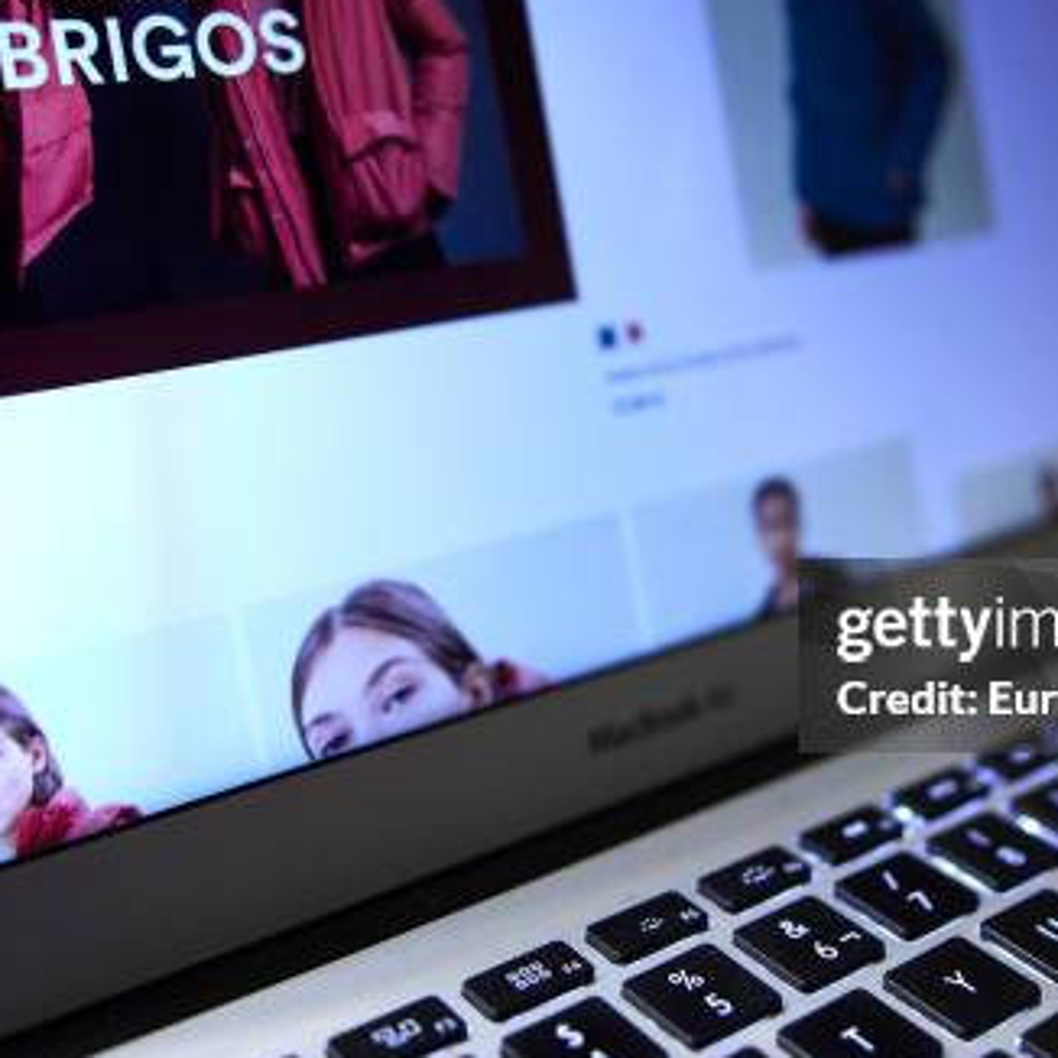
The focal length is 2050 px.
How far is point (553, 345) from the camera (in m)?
0.25
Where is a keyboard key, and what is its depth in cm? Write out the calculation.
Location: (702, 997)
Edge pixels: (627, 991), (783, 1001)
Size in the image = √((783 − 627)² + (1001 − 991)²) = 156 px
Real size ≈ 1.7 cm
Depth = focal length × real size ÷ size in the image = 2050 × 1.7 ÷ 156 = 22.3 cm
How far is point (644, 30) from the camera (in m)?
0.26
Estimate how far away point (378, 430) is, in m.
0.24
